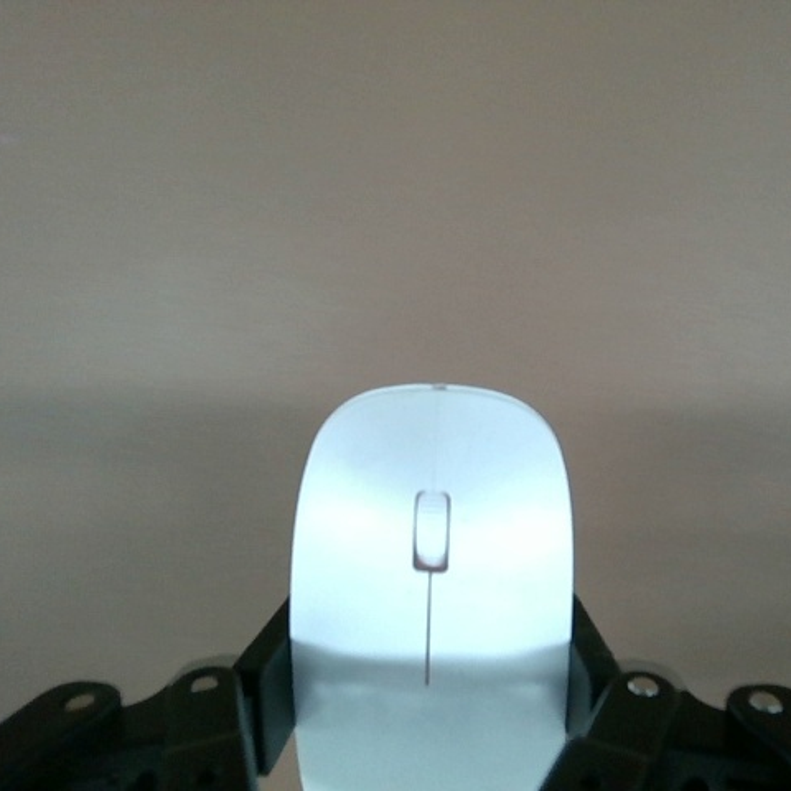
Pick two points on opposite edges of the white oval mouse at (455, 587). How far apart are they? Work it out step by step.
True size ≈ 5.4 cm
Edges: (292, 587), (571, 587)
Size in the image = 571 - 292 = 279 px
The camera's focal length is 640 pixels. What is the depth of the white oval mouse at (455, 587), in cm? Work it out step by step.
Distance from the camera = focal length × true size / size in the image = 640 × 5.4 / 279 = 12.4 cm
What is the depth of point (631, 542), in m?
0.269
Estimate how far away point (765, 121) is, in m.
0.260
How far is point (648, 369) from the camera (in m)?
0.266
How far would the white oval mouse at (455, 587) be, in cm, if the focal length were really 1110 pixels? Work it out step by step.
Distance from the camera = focal length × true size / size in the image = 1110 × 5.4 / 279 = 21.5 cm
